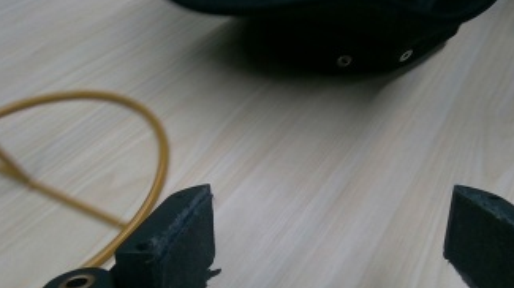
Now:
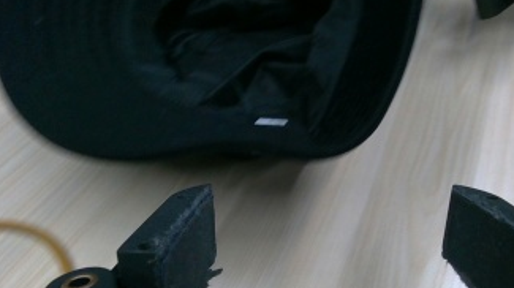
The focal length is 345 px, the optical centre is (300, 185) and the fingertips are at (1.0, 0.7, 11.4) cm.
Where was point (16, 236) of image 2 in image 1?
[114, 107]
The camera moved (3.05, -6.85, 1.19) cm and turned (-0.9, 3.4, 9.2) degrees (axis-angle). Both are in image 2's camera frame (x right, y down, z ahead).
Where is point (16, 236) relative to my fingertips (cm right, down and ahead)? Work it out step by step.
Same point in image 1: (114, 107)
Lens distortion: small
Corrected for the turn = (114, 107) rotated by (0.9, -3.4, -9.2) degrees = (75, 132)
Shift in y = 132 − 236 = -104 px
Pixels from centre = 132 − 185 = -53 px
Depth = (focal length × move down − pixels from centre × move ahead) ÷ shift = (345 × (-6.85) − (-53) × 1.19) ÷ (-104) = (-2363.25 − (-63.07)) ÷ (-104) = -2300.18 ÷ (-104) = 22.1 cm
Right of the camera ≈ -18.5 cm
Down from the camera ≈ 3.3 cm
From the fingertips = (right, down, depth) − fingertips = (-18.5, 3.3, 22.1) − (1.0, 0.7, 11.4) = (-19.5, 2.6, 10.7) cm
Would the fingertips close on that exact spot? no
